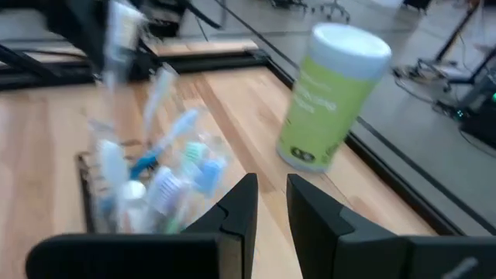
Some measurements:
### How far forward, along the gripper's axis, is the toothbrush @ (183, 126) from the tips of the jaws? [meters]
0.147

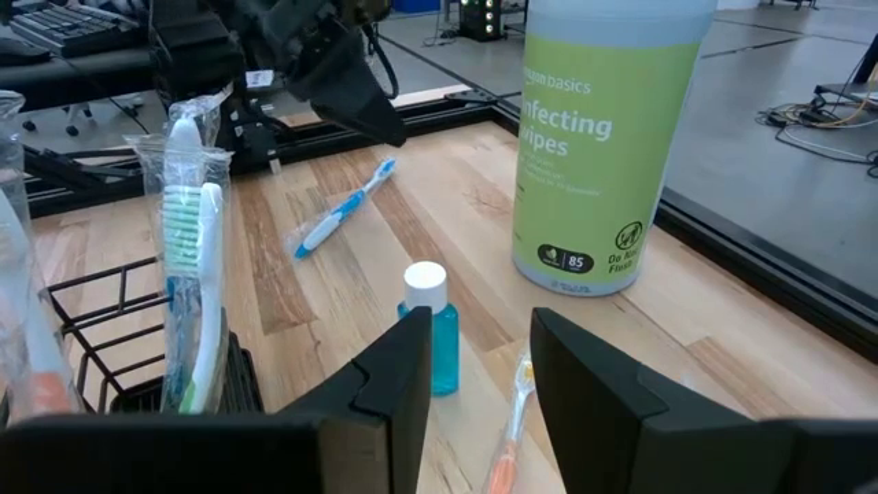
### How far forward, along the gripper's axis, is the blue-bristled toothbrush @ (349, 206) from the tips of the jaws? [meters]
0.348

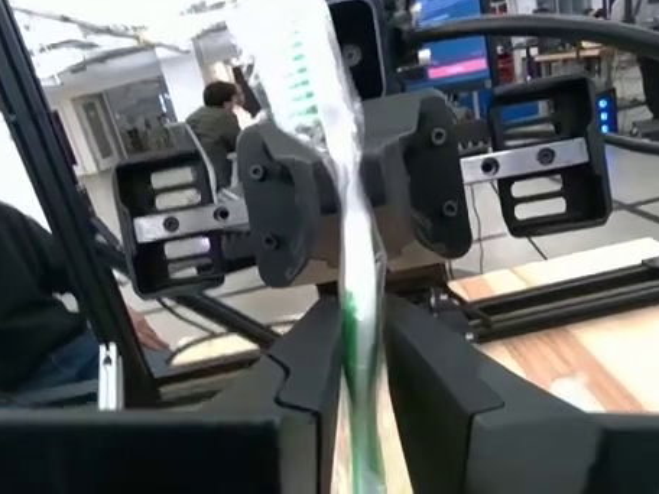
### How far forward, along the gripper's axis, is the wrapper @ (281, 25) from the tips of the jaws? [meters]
0.017

